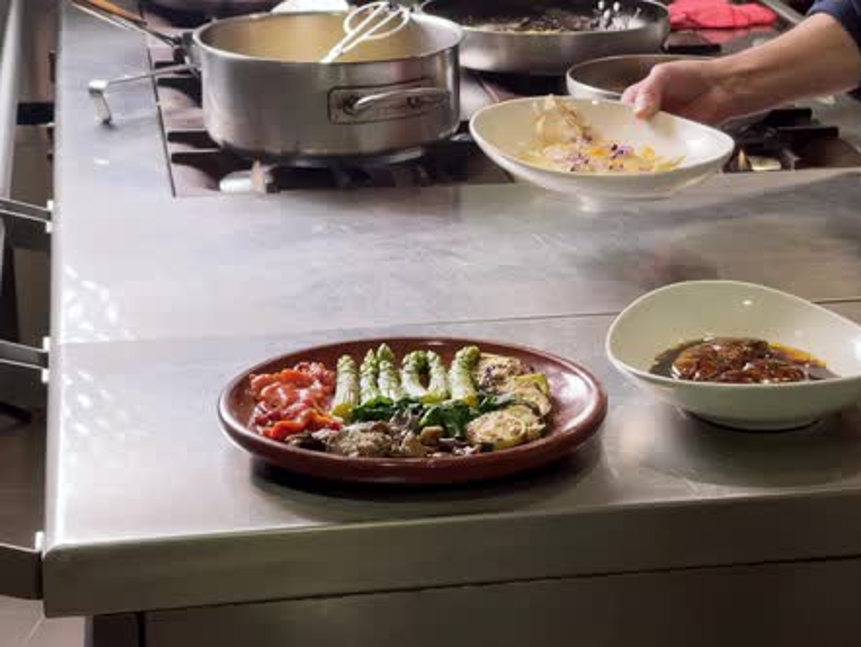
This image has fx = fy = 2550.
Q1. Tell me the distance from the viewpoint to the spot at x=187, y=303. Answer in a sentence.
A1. Looking through the camera, the spot at x=187, y=303 is about 2.17 m away.

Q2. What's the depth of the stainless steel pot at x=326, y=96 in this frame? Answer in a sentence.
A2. Seen from the camera, the stainless steel pot at x=326, y=96 lies at a depth of 2.49 m.

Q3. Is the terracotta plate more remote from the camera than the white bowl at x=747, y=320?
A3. No

